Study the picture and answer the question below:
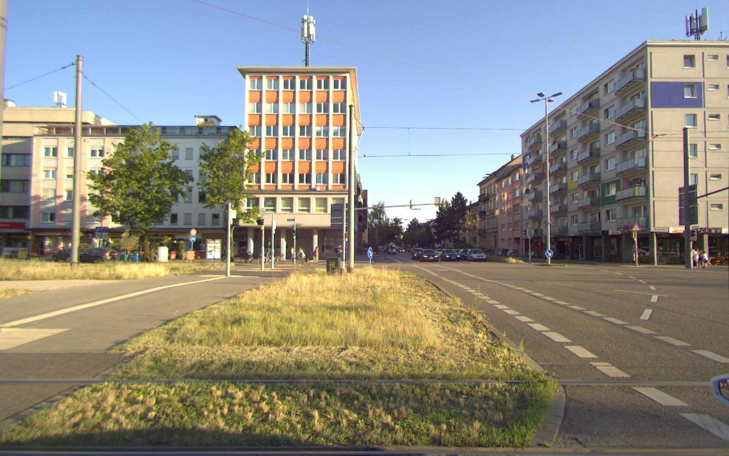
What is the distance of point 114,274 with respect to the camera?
15015 millimetres

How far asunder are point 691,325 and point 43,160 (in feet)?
228

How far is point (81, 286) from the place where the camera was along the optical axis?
10.9 metres

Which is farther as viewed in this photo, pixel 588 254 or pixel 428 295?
pixel 588 254

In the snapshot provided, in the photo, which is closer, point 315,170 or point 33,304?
point 33,304

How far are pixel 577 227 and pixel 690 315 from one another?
4421 cm

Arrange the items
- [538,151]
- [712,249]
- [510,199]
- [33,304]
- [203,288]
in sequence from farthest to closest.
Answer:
[510,199]
[538,151]
[712,249]
[203,288]
[33,304]

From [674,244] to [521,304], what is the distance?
136 ft

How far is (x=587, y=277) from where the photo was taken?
1572 centimetres

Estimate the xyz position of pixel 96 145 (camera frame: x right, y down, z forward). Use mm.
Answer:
(-38075, -11478, 52562)

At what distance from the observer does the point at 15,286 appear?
36.0ft

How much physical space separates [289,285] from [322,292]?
4.25 feet

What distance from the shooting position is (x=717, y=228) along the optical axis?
36.1 metres

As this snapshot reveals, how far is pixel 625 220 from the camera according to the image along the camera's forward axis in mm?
35966

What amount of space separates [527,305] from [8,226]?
76589mm

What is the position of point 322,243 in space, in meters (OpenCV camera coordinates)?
(-6.16, 1.73, 51.88)

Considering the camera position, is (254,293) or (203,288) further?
(203,288)

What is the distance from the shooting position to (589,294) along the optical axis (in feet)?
33.0

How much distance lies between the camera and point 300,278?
12561 mm

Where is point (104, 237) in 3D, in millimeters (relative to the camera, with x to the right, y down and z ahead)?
(-36563, 849, 51926)

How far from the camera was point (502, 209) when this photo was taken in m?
75.8

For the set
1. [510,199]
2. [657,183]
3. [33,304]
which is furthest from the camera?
[510,199]

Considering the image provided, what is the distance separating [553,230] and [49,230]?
233 feet
